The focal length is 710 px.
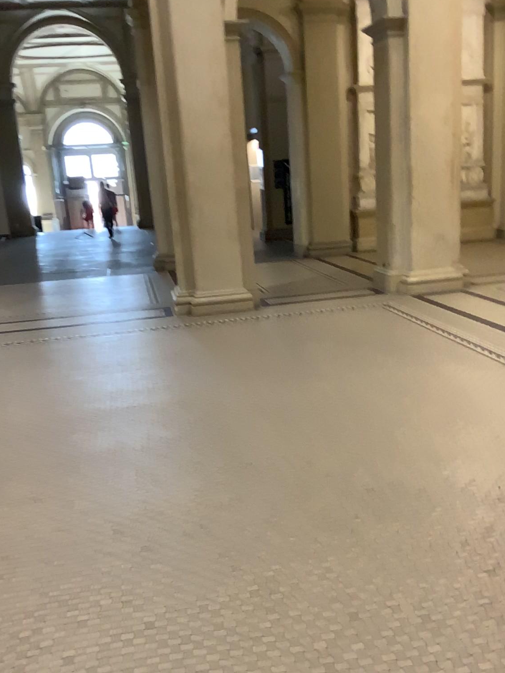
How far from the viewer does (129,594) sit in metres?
2.72

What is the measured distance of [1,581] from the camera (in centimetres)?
289

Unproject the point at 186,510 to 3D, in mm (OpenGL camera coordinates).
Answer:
(-318, -838, -3409)

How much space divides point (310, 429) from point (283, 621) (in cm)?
196

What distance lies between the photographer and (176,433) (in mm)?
4457

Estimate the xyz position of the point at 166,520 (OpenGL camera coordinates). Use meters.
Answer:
(-0.40, -0.86, -3.31)

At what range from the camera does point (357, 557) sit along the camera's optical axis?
2878 mm

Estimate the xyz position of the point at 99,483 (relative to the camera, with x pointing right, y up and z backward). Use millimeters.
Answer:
(-814, -782, -3775)

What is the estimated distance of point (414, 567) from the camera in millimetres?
2772

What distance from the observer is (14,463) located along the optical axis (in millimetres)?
4122

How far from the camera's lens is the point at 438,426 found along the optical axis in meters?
4.28

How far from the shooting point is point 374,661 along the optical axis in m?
2.24

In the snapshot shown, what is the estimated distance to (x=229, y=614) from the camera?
2544mm
